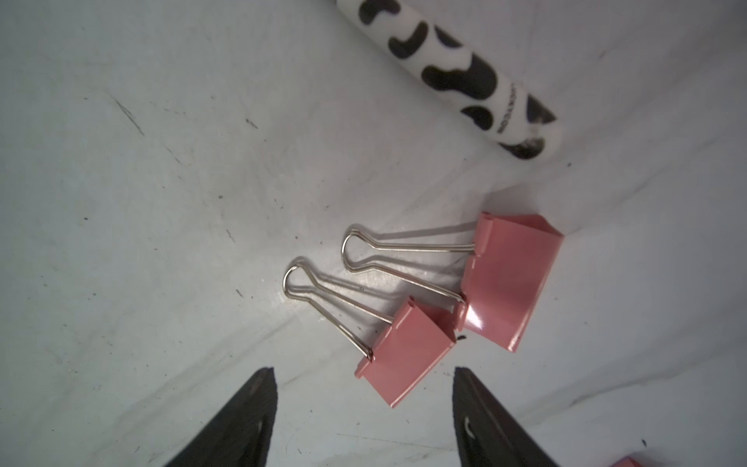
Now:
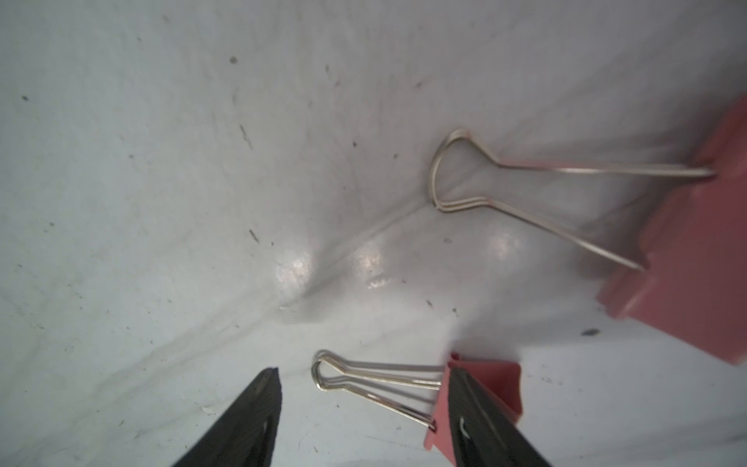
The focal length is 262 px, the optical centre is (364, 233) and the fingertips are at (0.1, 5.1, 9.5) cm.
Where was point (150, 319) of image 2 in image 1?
[165, 357]
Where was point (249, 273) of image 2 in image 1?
[238, 317]
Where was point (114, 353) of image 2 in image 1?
[135, 387]
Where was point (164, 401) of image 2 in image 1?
[175, 423]
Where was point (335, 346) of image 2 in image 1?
[302, 364]
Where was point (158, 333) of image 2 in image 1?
[171, 367]
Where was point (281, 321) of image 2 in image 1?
[263, 349]
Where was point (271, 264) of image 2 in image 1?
[252, 310]
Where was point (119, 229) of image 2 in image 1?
[144, 294]
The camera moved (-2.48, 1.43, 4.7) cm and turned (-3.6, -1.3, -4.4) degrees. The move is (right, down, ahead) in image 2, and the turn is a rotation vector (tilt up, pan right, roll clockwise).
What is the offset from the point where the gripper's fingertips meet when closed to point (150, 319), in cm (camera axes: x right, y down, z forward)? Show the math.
Match in image 1: (165, 357)
Lens distortion: small
Corrected for the turn = (165, 357) rotated by (3.6, 1.3, 4.4) degrees = (171, 321)
Shift in x = 171 − 150 = 21 px
Pixels from centre = 171 − 364 = -193 px
Depth = (focal length × move right − pixels from centre × move ahead) / shift = (262 × (-2.48) − (-193) × 4.7) / 21 = (-649.76 − (-907.1)) / 21 = 257.34 / 21 = 12.3 cm
Right of the camera ≈ -10.1 cm
Down from the camera ≈ 3.7 cm
Offset = (right, down, depth) − fingertips = (-10.1, 3.7, 12.3) − (0.1, 5.1, 9.5) = (-10.2, -1.4, 2.8) cm
Between the fingers? no
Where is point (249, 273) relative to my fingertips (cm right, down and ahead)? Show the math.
Match in image 1: (238, 317)
Lens distortion: small, but non-square pixels can throw off triangulation
Estimated depth ≈ 9.7 cm
Right of the camera = (x − centre x) × depth / focal length = (249 − 364) × 9.7 / 262 = -4.3 cm
Down from the camera = (y − centre y) × depth / focal length = (273 − 233) × 9.7 / 262 = 1.5 cm
Offset = (right, down, depth) − fingertips = (-4.3, 1.5, 9.7) − (0.1, 5.1, 9.5) = (-4.4, -3.6, 0.2) cm
Between the fingers? no
